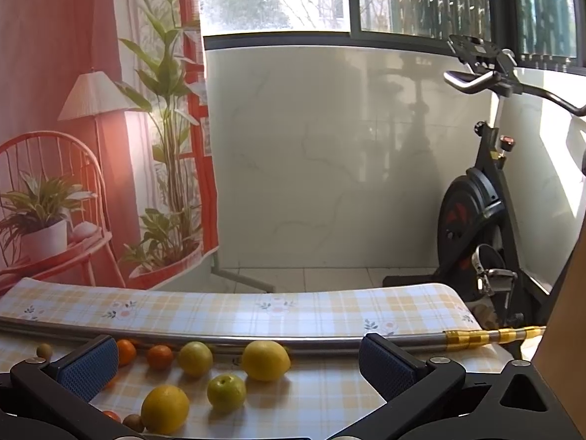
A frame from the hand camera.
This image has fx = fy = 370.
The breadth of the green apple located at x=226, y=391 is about 1.9 in.
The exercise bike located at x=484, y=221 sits 38.6 in from the camera.
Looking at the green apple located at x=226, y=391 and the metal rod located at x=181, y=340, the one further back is the metal rod.
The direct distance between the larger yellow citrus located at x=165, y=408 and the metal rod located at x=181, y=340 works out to 5.8 in.
